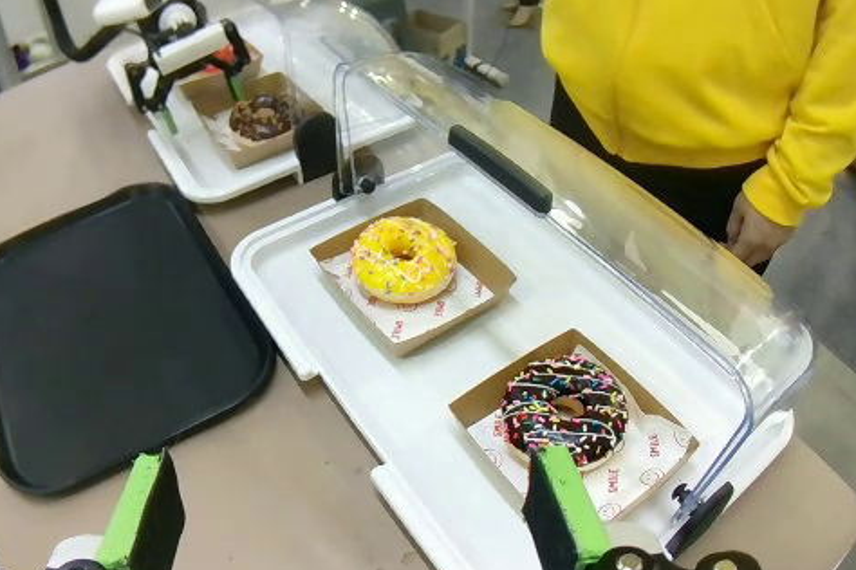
Input: Depth comparison between the multicoloured-sprinkle donut at (x=587, y=421) and the yellow donut at (x=403, y=255): which is farther?
Output: yellow donut
Input: Can you estimate how far the multicoloured-sprinkle donut at (x=587, y=421) is from the black tray at (x=118, y=340) in millimeters?
Output: 411
Input: How wide does the yellow donut at (x=403, y=255) measure in millimeters?
Output: 90
Input: Give me the range from the camera to the black tray. Use millimeters.
Output: 562
